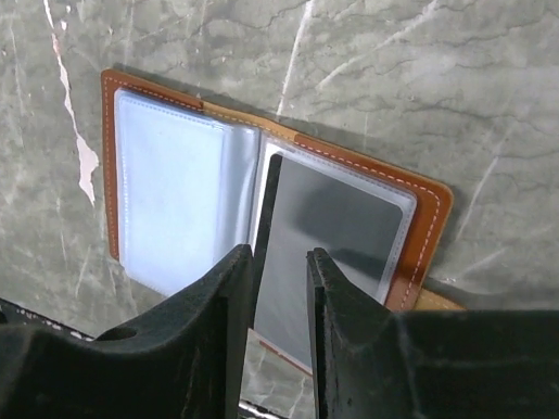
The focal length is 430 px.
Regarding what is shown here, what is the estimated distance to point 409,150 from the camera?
0.462ft

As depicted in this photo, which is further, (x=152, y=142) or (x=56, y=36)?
(x=56, y=36)

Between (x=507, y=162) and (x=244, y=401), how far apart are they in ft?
0.606

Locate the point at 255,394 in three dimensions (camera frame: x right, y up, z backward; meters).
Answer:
(-0.013, -0.099, -0.230)

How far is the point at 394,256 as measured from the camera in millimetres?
147

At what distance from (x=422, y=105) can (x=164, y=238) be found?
0.128m

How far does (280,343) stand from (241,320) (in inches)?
2.65

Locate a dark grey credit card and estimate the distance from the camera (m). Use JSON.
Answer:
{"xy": [338, 231], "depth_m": 0.155}

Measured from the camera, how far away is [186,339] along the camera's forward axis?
0.072 metres

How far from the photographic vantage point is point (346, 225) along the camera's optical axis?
152 millimetres

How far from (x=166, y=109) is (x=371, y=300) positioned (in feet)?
0.388

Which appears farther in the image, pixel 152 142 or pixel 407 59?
pixel 152 142

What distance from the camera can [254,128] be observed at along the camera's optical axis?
0.163 metres

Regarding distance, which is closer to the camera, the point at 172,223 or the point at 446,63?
the point at 446,63

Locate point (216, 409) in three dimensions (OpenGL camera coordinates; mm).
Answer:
(-13, -42, -90)

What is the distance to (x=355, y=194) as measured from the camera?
0.481 feet

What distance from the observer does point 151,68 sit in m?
0.183

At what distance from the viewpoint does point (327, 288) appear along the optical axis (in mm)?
102
